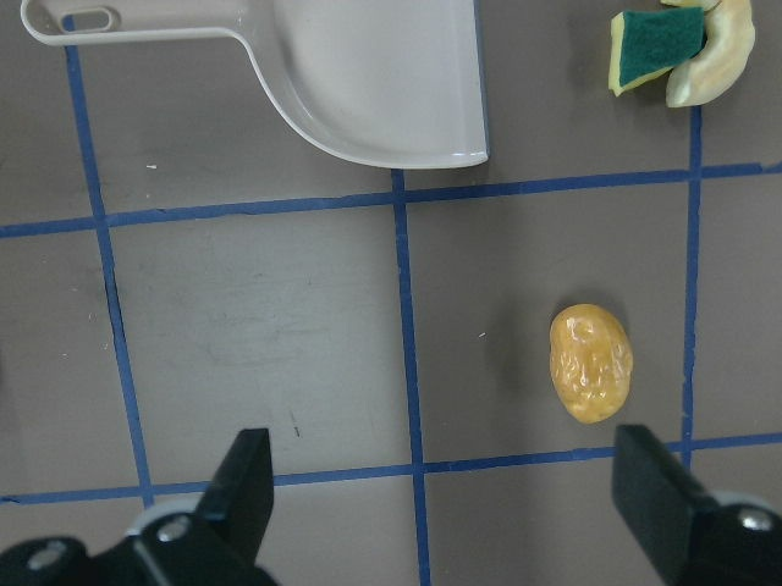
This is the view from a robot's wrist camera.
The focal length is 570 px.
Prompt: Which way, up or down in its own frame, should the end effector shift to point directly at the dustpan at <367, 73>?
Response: It's up in the gripper's frame.

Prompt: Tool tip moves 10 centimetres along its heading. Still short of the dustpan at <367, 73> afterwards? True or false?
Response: true

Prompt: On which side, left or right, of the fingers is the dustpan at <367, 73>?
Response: From what I can see, left.

